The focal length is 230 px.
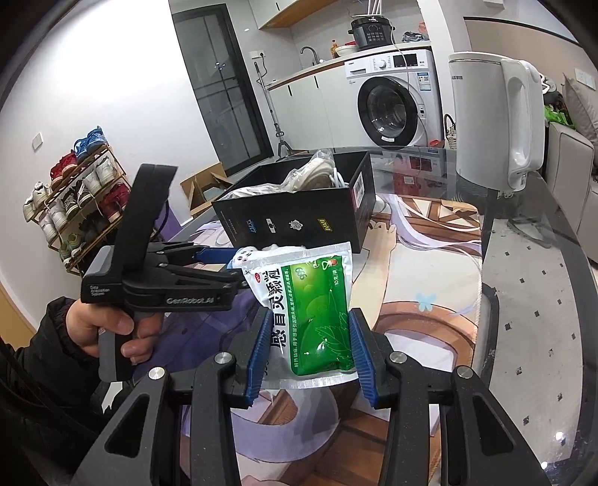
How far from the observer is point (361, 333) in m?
0.094

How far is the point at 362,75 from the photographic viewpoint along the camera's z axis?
107.5 centimetres

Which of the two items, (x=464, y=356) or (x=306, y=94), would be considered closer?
(x=464, y=356)

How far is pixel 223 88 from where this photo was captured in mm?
1736

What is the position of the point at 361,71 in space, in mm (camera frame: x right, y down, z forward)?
(324, -1186, 1056)

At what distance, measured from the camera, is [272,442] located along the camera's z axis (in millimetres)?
114

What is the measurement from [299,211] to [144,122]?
1599 millimetres

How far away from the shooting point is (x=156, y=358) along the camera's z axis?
0.613ft

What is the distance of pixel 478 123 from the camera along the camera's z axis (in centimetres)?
23.3

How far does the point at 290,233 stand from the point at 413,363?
20.2 cm

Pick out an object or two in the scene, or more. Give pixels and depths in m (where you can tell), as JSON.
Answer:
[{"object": "glass table", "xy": [531, 299]}, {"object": "toy", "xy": [244, 256]}, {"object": "shoe rack", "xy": [75, 194]}, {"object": "box", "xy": [299, 220], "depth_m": 0.235}]

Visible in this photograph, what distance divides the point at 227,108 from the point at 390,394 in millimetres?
2579

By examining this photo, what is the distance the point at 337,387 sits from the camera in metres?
0.137

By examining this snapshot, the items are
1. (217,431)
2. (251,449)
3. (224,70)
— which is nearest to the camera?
(217,431)

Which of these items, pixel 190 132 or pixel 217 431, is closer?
pixel 217 431

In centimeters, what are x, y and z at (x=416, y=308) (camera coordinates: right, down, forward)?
(8.6, 4.0, 16.7)

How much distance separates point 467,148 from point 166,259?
44.8 cm

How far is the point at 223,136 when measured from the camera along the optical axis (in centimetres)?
201.3
